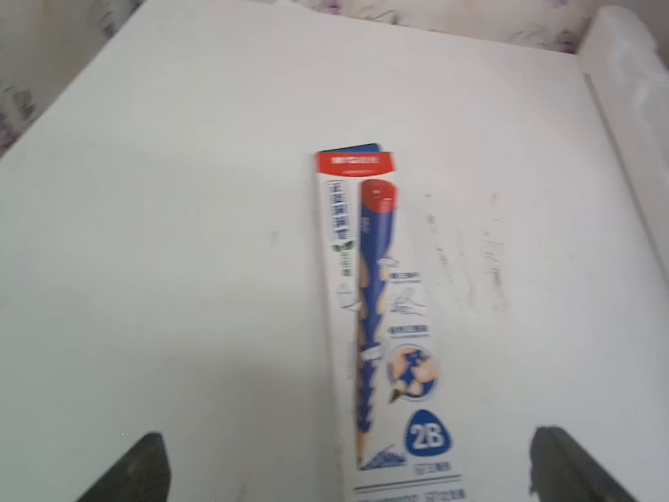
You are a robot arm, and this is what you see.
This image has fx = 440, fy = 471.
Question: what sideways move puts the gripper in line with the pencil box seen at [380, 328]?
Answer: 1.1 centimetres to the right.

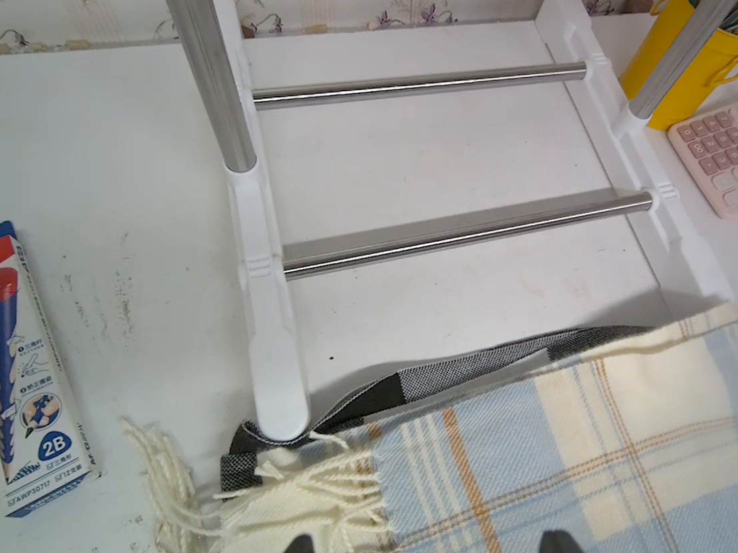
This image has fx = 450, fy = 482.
Question: what sideways move puts the gripper in line with the red-and-blue pencil carton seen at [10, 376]?
Answer: 27.9 centimetres to the left.

